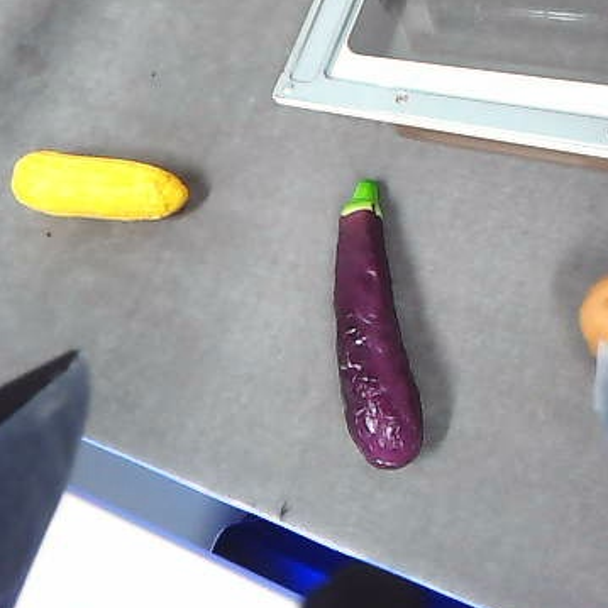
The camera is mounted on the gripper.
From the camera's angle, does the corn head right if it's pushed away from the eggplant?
no
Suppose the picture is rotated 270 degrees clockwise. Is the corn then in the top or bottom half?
bottom
